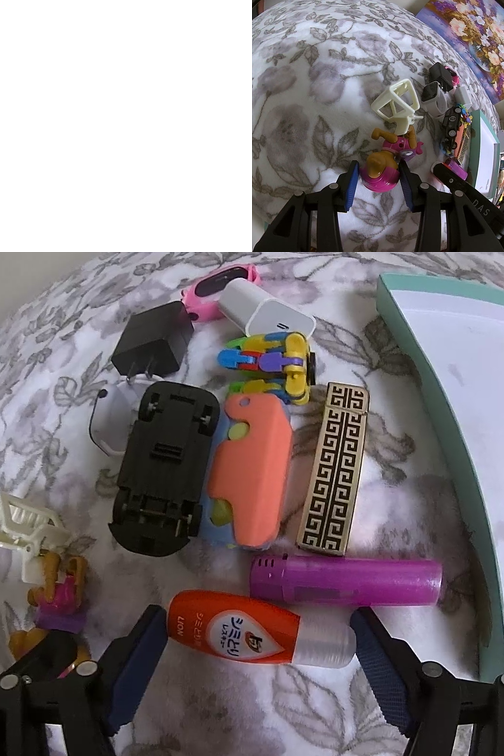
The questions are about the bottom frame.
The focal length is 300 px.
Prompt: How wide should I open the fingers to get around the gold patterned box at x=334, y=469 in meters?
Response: 0.020 m.

